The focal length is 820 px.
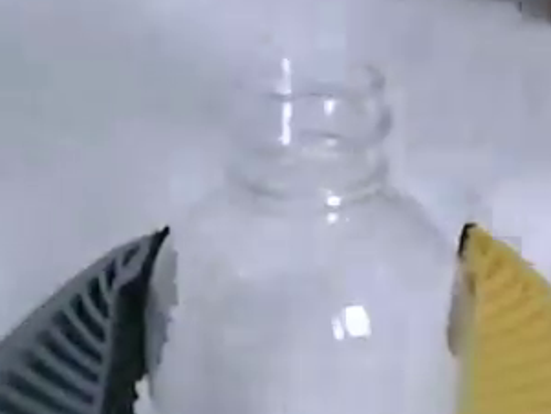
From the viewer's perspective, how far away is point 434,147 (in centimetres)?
16.1

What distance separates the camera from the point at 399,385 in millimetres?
106

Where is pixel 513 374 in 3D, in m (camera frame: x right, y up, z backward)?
(0.028, -0.019, -0.100)

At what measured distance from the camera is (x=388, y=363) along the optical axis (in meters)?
0.106

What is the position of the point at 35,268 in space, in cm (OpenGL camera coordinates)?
(-4.9, -1.2, -16.9)

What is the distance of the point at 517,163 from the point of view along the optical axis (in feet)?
0.529

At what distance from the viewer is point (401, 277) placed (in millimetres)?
109

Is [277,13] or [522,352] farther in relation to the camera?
[277,13]

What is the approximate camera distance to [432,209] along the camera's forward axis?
0.165 m

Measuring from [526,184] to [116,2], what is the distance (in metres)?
0.087

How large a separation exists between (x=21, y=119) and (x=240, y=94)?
0.043 meters

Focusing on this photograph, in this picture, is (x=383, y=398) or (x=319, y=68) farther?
(x=319, y=68)

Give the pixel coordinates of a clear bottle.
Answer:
(313, 341)

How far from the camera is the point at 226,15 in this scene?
0.153 meters

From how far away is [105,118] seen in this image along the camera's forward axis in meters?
0.160

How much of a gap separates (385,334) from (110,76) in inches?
3.14
